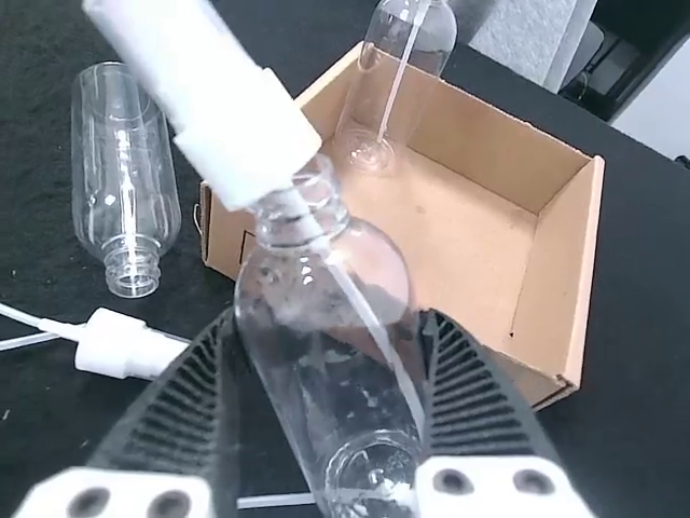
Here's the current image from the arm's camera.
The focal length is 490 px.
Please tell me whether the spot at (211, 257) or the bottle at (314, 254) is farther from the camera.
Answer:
The more distant is the spot at (211, 257).
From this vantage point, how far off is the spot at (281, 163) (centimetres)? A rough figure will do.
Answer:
That's 9 cm.
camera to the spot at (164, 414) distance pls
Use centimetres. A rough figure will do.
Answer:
It's 9 cm away.
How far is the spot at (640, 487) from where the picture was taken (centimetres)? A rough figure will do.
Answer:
Around 21 cm.
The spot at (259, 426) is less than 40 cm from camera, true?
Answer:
yes
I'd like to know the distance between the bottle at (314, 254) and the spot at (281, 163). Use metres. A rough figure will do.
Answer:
They're about 0.02 m apart.
